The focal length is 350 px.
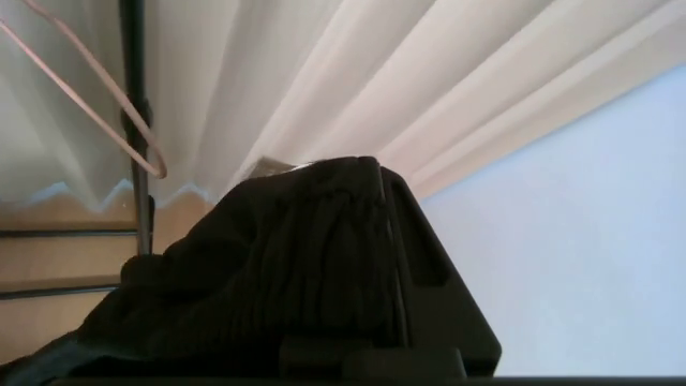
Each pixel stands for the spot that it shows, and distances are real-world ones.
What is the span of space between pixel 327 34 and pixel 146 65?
12.45 inches

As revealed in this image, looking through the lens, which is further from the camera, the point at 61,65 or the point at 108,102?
the point at 108,102

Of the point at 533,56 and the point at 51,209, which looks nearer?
the point at 533,56

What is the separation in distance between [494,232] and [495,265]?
111mm

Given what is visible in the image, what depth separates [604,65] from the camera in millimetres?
745

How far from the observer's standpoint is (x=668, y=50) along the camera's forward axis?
2.347ft

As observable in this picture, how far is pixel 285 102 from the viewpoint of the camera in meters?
0.730

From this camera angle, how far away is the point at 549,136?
1.013 meters

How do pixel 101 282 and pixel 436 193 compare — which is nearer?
pixel 101 282

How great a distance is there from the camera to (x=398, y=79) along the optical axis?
71.2cm

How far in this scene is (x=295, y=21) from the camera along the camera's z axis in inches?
22.02

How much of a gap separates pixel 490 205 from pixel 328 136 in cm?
64.7

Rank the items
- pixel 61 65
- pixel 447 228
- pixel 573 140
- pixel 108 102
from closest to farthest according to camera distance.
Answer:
pixel 61 65
pixel 108 102
pixel 573 140
pixel 447 228

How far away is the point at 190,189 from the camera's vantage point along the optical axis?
1.207 metres

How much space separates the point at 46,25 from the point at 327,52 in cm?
42.8

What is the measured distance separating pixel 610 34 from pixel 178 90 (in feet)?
2.860

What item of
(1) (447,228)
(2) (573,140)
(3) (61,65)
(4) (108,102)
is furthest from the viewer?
(1) (447,228)

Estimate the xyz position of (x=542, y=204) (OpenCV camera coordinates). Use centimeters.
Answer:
(60.7, 3.4, 102.9)

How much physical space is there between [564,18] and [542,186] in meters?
0.564

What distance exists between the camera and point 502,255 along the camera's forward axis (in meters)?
1.136

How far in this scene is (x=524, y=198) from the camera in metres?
1.082

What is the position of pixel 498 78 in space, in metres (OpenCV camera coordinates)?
(0.341, -0.245, 0.738)

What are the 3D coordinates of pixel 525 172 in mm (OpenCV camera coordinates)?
(584, -66, 1082)
